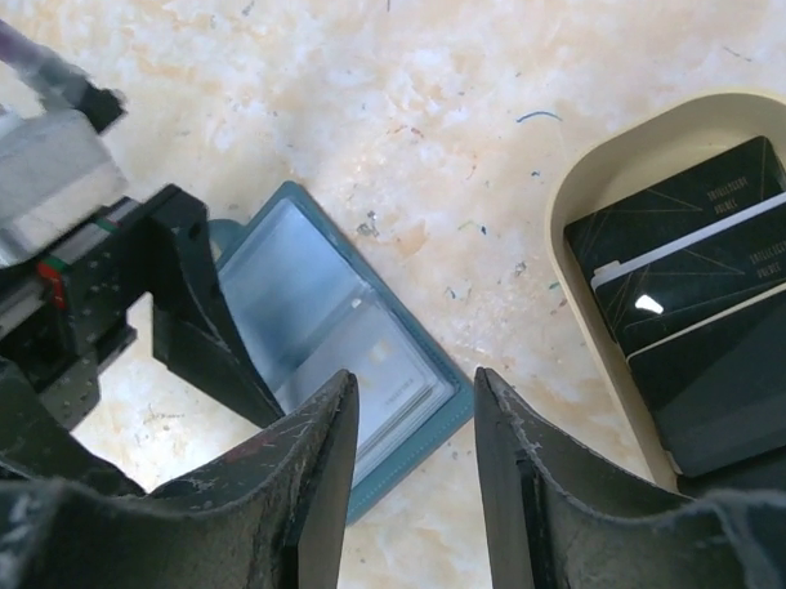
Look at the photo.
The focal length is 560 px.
- In a left-right flipped copy of this image, is the gripper to the right or left of the dark card near (773, 248)?
- Right.
- After turning this image 90 degrees to the left, is the tan tray near (705, 125) in the bottom or top half?
- Top.
- To grab the black card near (785, 367), should the gripper head left or right in the camera's view?
- Right.
